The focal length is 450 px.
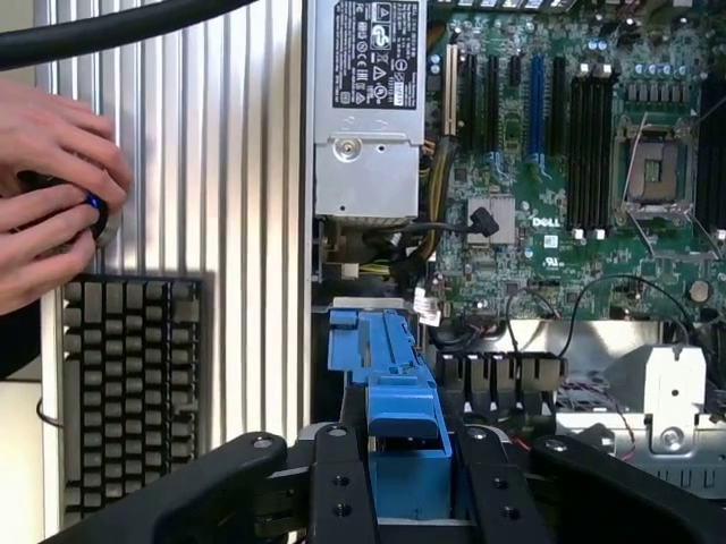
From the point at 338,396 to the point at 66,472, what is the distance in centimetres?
29.4

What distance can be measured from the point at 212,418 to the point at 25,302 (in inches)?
7.70

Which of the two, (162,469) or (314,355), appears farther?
(162,469)

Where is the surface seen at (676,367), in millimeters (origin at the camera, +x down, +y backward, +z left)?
(72, -348, -248)

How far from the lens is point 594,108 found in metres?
0.41

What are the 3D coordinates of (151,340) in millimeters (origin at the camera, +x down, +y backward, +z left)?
(58, -402, 191)

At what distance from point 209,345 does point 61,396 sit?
0.16 meters

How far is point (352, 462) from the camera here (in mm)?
93

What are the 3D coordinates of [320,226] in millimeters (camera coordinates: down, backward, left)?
(-33, -293, 28)

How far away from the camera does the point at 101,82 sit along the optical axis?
0.43 metres

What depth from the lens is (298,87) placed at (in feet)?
1.42

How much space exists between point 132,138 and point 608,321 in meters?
0.50

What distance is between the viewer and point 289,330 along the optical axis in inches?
17.50

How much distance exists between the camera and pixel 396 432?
0.11 m

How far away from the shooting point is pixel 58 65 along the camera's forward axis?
0.43m

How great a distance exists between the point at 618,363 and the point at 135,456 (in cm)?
44.5

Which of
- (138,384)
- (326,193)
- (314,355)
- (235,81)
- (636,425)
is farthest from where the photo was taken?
(235,81)

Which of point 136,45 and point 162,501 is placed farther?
point 136,45

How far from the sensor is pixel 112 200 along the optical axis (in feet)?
1.34

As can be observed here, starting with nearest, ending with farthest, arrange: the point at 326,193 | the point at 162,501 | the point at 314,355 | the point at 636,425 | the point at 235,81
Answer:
the point at 162,501 → the point at 326,193 → the point at 314,355 → the point at 636,425 → the point at 235,81

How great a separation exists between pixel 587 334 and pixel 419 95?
30.4 cm

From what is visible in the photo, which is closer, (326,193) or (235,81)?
(326,193)

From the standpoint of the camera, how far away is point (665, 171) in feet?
1.38
